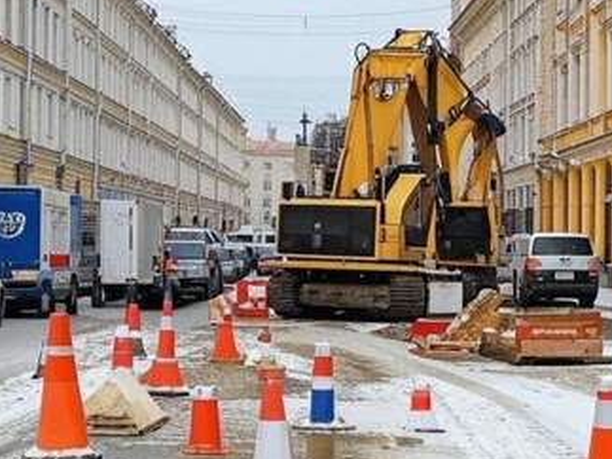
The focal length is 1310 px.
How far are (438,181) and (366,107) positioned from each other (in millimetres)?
2281

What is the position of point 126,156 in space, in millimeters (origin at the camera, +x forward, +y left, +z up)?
(70292, 9682, 3924)

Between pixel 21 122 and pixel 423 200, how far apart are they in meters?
28.2

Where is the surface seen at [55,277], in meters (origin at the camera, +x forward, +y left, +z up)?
(29.61, 5.67, -1.10)

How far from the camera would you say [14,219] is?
28.9 metres

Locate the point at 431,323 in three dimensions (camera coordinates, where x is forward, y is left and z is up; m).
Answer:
(20.08, -1.92, -1.44)

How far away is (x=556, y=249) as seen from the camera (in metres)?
32.8

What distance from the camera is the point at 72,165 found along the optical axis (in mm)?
58230

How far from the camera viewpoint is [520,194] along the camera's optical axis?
59530mm

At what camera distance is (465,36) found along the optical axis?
250 feet

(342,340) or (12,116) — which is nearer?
(342,340)

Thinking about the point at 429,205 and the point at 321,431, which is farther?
the point at 429,205

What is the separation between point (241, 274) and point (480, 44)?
2294 cm

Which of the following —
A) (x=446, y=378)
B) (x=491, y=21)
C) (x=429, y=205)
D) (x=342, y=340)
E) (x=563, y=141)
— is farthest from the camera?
(x=491, y=21)

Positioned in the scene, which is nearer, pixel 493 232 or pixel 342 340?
pixel 342 340

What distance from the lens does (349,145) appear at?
25.3m

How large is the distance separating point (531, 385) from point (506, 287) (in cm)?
2758

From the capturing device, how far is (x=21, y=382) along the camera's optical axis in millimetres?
14501

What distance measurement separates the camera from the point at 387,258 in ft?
78.3

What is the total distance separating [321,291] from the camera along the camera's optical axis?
24.8 m

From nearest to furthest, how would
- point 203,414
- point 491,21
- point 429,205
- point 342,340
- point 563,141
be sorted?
point 203,414, point 342,340, point 429,205, point 563,141, point 491,21

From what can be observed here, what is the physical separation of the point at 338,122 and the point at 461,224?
1155 cm

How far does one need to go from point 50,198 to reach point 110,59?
3854 centimetres
